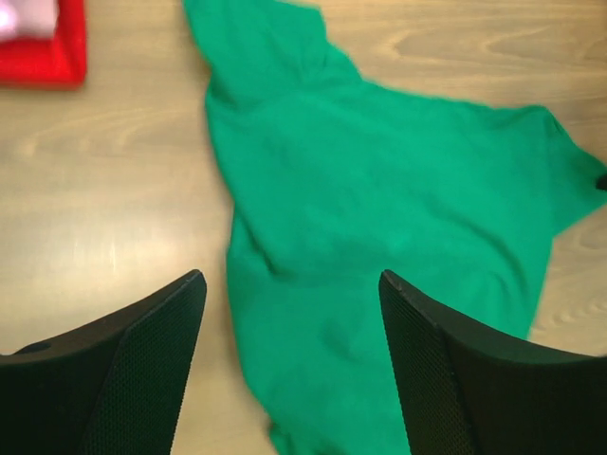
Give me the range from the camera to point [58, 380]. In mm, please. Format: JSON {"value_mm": 63}
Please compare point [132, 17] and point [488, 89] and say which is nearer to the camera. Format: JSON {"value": "point [132, 17]"}
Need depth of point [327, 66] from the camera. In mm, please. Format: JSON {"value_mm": 308}
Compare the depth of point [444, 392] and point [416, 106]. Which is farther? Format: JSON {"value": "point [416, 106]"}
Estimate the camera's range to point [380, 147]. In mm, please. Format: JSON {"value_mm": 317}
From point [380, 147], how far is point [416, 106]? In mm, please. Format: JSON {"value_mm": 57}
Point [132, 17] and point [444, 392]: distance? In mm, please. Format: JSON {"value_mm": 316}
